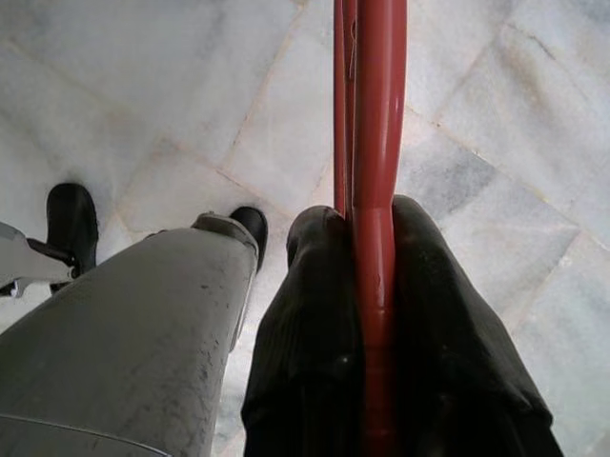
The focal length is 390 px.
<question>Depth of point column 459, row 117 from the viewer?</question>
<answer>The depth is 24.3 inches.</answer>
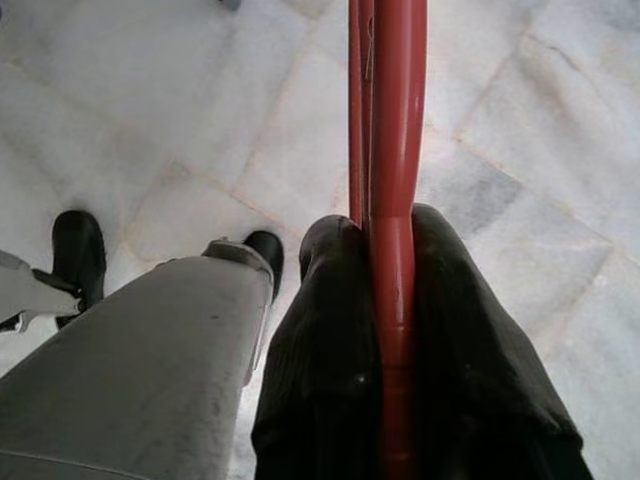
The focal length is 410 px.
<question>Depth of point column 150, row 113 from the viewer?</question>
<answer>The depth is 23.2 inches.</answer>
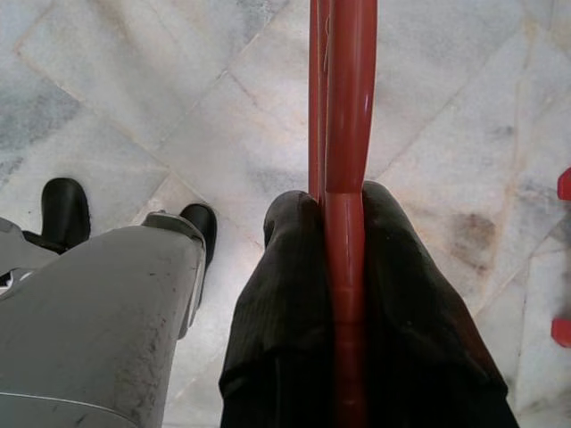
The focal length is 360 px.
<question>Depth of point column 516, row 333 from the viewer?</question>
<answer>The depth is 28.4 inches.</answer>
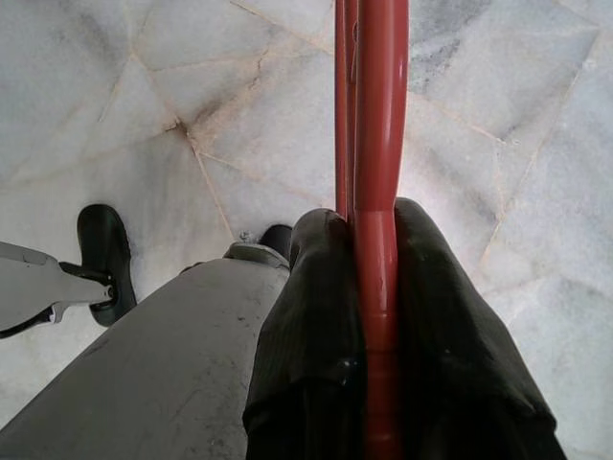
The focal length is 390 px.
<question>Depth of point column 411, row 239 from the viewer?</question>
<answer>The depth is 2.8 inches.</answer>
